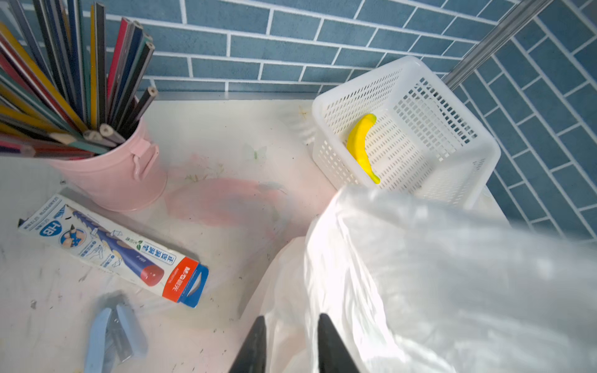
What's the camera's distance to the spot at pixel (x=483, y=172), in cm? The depth is 36.9 centimeters.
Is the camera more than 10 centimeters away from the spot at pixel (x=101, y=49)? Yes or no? yes
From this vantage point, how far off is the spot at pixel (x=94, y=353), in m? I'd say 0.205 meters.
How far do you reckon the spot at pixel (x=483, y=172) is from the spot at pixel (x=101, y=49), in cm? I'd say 54.3 centimeters.
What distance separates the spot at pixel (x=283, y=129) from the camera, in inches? About 16.2 inches.
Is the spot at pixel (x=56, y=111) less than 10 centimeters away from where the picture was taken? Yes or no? no
